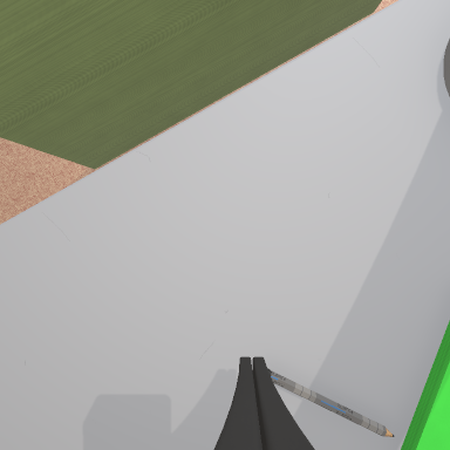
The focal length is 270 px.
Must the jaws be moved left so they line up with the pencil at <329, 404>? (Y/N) N
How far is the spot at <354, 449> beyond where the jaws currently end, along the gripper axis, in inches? about 1.6 in
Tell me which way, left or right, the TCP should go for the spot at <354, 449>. right
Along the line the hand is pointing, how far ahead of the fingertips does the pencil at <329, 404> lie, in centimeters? about 3.4 cm
